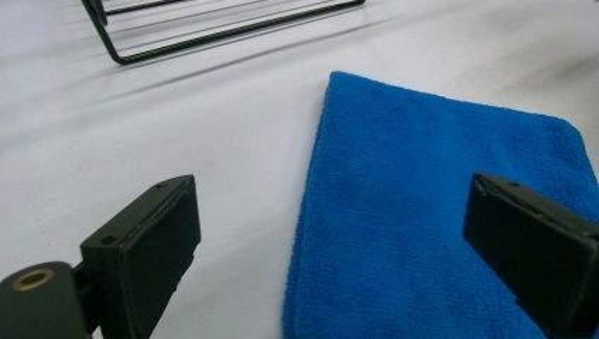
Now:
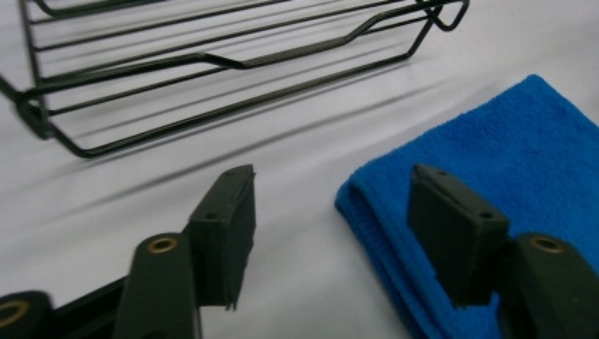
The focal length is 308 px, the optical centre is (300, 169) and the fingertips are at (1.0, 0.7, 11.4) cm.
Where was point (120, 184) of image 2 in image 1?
[149, 81]
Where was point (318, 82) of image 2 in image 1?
[294, 17]
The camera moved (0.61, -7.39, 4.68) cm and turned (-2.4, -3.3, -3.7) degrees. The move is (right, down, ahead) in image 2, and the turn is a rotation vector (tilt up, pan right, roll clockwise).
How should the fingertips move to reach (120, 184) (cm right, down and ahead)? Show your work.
In image 1: (149, 81)
Lens distortion: small
Corrected for the turn = (149, 81) rotated by (2.4, 3.3, 3.7) degrees = (175, 60)
Disparity in y = 60 - 184 = -124 px
Pixels from centre = 60 - 169 = -109 px
Depth = (focal length · move down - pixels from centre · move ahead) / disparity = (308 · (-7.39) - (-109) · 4.68) / (-124) = (-2276.12 - (-510.12)) / (-124) = -1766 / (-124) = 14.2 cm
Right of the camera = (x - centre x) · depth / focal length = (120 - 300) · 14.2 / 308 = -8.3 cm
Down from the camera = (y - centre y) · depth / focal length = (184 - 169) · 14.2 / 308 = 0.7 cm
From the fingertips = (right, down, depth) - fingertips = (-8.3, 0.7, 14.2) - (1.0, 0.7, 11.4) = (-9.3, 0.0, 2.8) cm
Between the fingers? no
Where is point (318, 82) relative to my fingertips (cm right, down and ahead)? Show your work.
In image 1: (294, 17)
Lens distortion: small
Corrected for the turn = (294, 17) rotated by (2.4, 3.3, 3.7) degrees = (322, 1)
Disparity in y = 1 - 82 = -81 px
Pixels from centre = 1 - 169 = -168 px
Depth = (focal length · move down - pixels from centre · move ahead) / disparity = (308 · (-7.39) - (-168) · 4.68) / (-81) = (-2276.12 - (-786.24)) / (-81) = -1489.88 / (-81) = 18.4 cm
Right of the camera = (x - centre x) · depth / focal length = (318 - 300) · 18.4 / 308 = 1.1 cm
Down from the camera = (y - centre y) · depth / focal length = (82 - 169) · 18.4 / 308 = -5.2 cm
From the fingertips = (right, down, depth) - fingertips = (1.1, -5.2, 18.4) - (1.0, 0.7, 11.4) = (0.1, -5.9, 7.0) cm
Between the fingers? no
